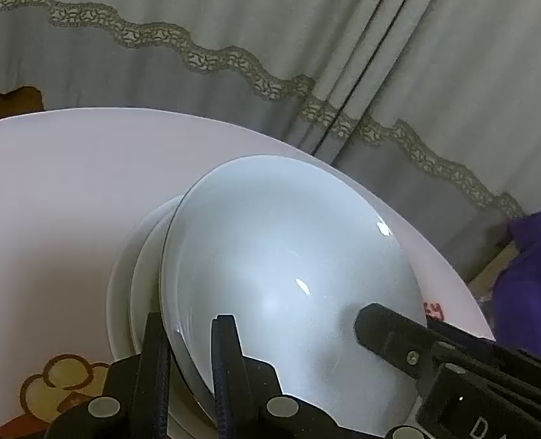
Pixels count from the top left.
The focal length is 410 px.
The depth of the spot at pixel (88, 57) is 94.1 centimetres.
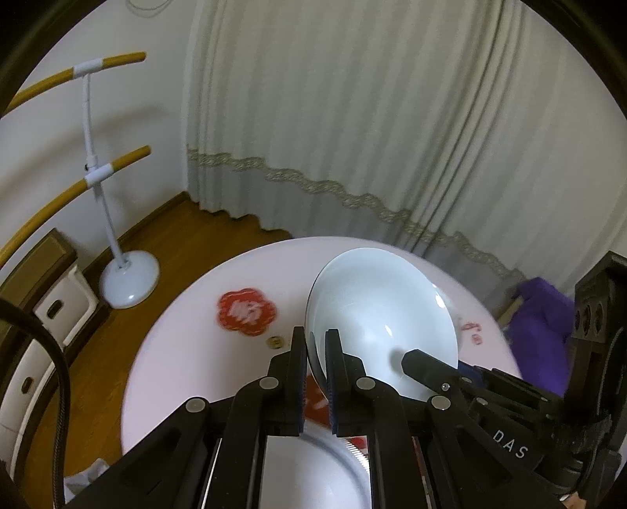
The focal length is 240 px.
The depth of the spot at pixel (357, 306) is 17.8 centimetres.
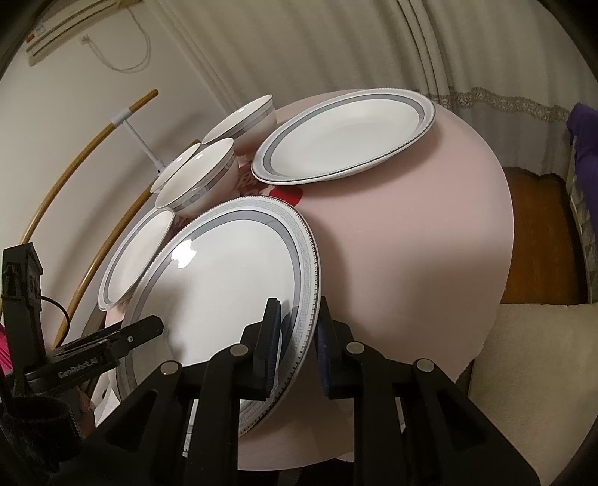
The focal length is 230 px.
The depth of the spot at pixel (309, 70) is 88.7 centimetres.
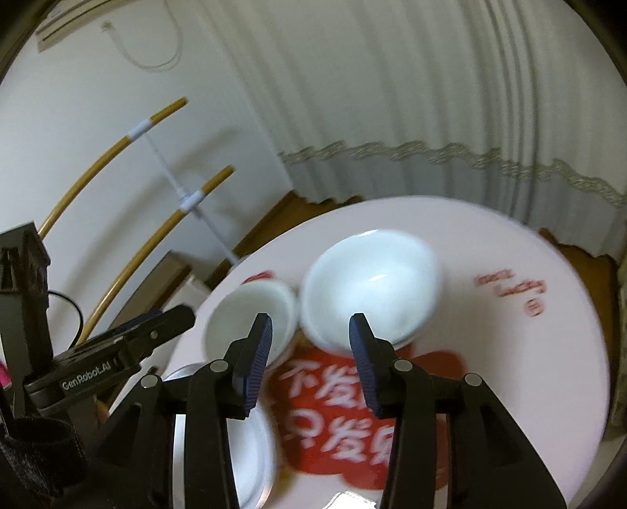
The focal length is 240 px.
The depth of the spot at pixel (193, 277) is 101.6 centimetres.
